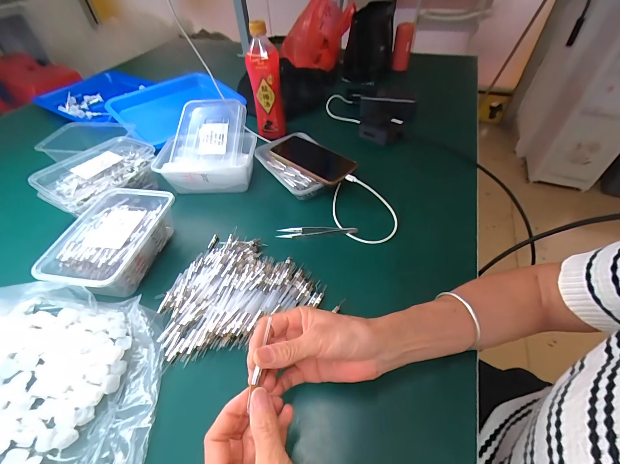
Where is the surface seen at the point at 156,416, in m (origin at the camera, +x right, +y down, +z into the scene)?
(-0.157, 0.189, 0.301)

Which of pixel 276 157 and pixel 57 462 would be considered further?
pixel 276 157

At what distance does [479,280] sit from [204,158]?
1.627ft

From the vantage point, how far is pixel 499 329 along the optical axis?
30.9 centimetres

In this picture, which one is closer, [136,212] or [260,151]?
[136,212]

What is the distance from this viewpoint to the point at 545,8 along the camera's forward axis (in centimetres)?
176.8

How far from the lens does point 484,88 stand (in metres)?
2.21

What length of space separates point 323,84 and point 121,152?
0.60 metres

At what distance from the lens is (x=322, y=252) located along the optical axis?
436 millimetres

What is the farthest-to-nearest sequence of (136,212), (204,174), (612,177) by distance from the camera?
(612,177)
(204,174)
(136,212)

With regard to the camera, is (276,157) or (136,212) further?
(276,157)

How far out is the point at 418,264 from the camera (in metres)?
0.41

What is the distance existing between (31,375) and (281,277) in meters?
0.30

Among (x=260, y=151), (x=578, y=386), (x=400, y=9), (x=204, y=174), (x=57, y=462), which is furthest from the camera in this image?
(x=400, y=9)

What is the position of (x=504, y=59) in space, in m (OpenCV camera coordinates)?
(1.333, -1.186, 2.020)

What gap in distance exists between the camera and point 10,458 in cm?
28.1

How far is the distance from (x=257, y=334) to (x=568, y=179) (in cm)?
207.6

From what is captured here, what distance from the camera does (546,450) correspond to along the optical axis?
0.23 m

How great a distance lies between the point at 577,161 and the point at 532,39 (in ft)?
3.04

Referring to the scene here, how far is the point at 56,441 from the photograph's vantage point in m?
0.29

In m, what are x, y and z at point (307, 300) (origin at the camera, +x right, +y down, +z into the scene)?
(-0.004, 0.090, 0.383)

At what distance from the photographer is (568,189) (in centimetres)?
166.3

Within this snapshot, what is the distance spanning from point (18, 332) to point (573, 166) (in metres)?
2.22
